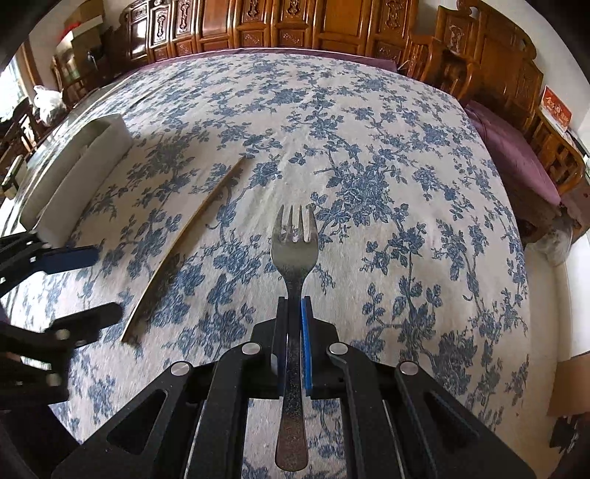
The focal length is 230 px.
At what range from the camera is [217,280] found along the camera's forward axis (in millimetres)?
160

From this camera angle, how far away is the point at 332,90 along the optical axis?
0.997ft

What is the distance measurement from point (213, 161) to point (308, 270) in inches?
6.66

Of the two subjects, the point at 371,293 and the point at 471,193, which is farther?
the point at 471,193

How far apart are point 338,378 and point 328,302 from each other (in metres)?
0.085

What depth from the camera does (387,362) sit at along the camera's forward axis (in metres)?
0.133

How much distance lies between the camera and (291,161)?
0.216m

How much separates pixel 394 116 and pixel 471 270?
24.6 cm

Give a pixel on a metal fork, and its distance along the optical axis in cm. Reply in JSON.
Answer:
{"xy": [292, 251], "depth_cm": 12.4}

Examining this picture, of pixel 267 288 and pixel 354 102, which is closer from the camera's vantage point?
pixel 267 288

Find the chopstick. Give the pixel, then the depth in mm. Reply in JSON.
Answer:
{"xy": [188, 226], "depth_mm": 181}

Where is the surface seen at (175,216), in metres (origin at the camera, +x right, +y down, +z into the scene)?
(-0.107, -0.030, 0.186)

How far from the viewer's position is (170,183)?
0.205 m

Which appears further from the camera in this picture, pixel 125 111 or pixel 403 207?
pixel 125 111

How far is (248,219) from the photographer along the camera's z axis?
184 millimetres

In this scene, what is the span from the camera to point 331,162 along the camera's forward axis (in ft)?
0.710

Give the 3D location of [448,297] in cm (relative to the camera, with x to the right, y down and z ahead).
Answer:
(12.7, 4.0, 15.2)

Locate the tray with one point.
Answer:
[74, 172]

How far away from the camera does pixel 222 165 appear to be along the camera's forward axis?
0.704ft

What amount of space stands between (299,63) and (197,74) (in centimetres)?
23.6
